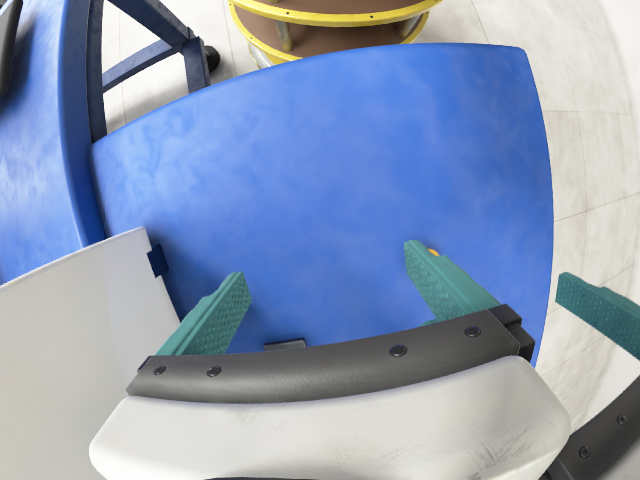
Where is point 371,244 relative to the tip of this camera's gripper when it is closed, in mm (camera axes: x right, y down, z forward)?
(59, -17, 142)

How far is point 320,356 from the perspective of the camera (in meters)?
0.07

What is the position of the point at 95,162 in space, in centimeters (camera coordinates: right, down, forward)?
(-33.0, -11.4, 29.8)

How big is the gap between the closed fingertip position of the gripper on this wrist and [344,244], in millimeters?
146

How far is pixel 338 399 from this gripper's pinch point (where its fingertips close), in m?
0.13

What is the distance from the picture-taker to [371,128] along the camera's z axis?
0.29 m

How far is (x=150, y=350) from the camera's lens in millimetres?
253

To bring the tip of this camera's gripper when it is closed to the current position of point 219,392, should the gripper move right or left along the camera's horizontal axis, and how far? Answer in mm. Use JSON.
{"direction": "left", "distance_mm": 28}

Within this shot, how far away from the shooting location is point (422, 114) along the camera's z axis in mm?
288

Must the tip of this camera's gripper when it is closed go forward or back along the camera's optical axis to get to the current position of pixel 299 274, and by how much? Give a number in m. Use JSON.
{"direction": "forward", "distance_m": 0.152}

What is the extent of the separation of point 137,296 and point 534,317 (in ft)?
1.92

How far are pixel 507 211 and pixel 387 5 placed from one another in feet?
1.33

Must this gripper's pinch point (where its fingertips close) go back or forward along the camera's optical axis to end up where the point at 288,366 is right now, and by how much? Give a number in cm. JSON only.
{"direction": "back", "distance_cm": 11.8}

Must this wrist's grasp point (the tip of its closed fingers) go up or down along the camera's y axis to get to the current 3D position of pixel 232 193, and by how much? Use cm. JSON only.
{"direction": "up", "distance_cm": 7.8}

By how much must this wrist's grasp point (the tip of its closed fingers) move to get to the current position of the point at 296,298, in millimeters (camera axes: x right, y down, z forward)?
(-33, 52, 160)

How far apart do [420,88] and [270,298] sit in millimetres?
323

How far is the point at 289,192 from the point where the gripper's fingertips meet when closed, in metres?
0.15

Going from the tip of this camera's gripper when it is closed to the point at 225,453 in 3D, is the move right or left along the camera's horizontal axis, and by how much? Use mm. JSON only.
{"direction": "left", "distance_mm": 21}

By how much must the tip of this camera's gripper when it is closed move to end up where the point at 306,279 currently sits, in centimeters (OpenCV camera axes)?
(-2.0, 2.6, 15.3)

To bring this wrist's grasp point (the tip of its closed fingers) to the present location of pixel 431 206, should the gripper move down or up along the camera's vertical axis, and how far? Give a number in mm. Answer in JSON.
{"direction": "up", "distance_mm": 63}
